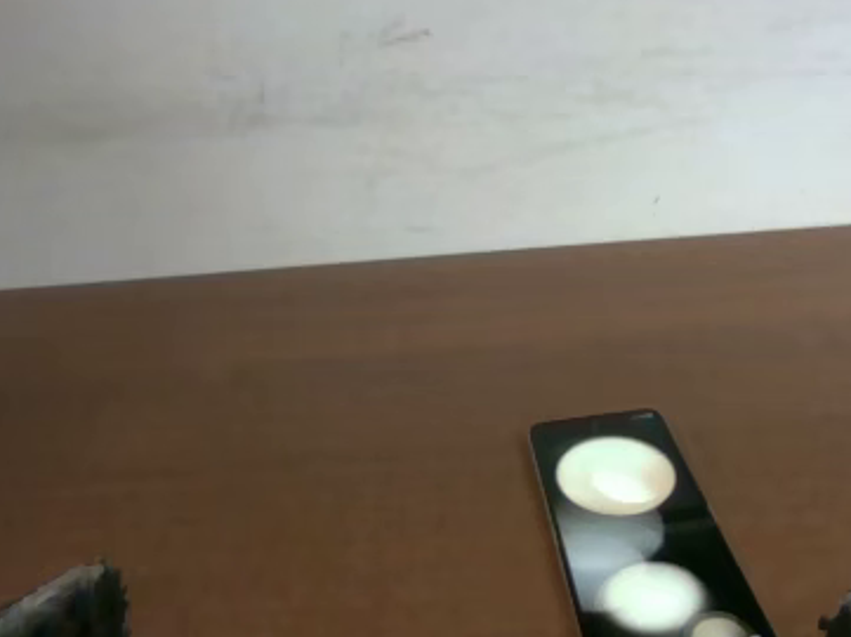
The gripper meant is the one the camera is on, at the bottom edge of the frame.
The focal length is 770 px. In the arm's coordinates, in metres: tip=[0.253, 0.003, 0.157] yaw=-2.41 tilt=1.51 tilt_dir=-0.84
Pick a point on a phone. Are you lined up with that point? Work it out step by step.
Phone: pixel (675, 631)
Where the gripper would land if lowered vertically: below the image
Offset right in the image: about 0.055 m
Offset up in the image: about 0.131 m
Image right, in the arm's axes = (cos(yaw), sin(yaw)) = (cos(-2.41), sin(-2.41)) = (-0.744, -0.668)
Image up, in the arm's axes = (-sin(yaw), cos(yaw)) = (0.668, -0.744)
Move = offset right * image right + offset up * image up = 0.055 * (-0.744, -0.668) + 0.131 * (0.668, -0.744) = (0.047, -0.134) m
New position = tip + move = (0.253, 0.003) + (0.047, -0.134) = (0.300, -0.131) m
Distance to move = sqrt(0.047^2 + (-0.134)^2) = 0.142 m
Lined up (within 0.02 m)? 0.142 >= 0.02, so no
